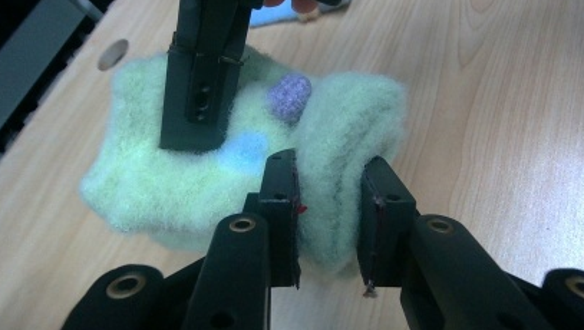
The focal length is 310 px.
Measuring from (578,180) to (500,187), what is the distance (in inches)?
1.28

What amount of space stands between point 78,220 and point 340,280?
24.4 cm

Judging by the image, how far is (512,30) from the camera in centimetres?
19.2

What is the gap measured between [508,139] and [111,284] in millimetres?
190

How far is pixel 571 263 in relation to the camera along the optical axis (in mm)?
135

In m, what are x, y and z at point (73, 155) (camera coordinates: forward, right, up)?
(0.326, -0.229, 0.010)

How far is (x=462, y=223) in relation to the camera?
158mm

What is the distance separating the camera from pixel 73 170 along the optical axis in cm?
31.4

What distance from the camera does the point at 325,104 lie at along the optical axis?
0.310 ft

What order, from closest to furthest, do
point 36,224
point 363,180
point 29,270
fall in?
point 363,180
point 29,270
point 36,224

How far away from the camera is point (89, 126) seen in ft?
1.105

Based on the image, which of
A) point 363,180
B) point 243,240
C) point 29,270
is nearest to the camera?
point 243,240

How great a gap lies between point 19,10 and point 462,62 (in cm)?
172.7

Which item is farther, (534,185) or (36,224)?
(36,224)

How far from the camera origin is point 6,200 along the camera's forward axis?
34.1 centimetres

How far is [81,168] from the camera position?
1.018ft

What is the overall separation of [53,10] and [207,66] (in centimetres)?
172.4

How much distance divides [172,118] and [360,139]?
5.7 cm

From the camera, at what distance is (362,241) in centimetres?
8.4

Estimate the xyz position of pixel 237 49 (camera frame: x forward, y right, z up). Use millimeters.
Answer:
(84, -15, 31)

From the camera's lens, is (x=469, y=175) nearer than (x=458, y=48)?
Yes

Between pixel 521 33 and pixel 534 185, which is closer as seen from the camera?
pixel 534 185

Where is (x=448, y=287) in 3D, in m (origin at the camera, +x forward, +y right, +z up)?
(0.052, 0.027, -0.021)
